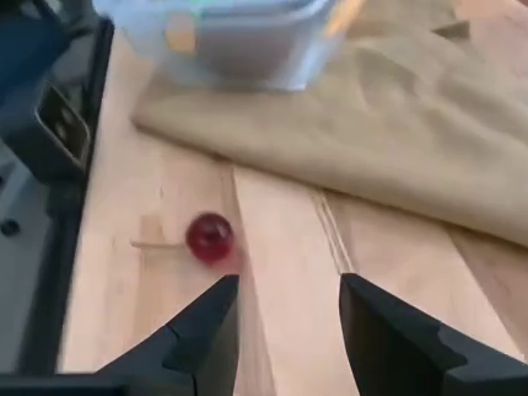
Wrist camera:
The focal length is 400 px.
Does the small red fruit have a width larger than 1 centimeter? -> yep
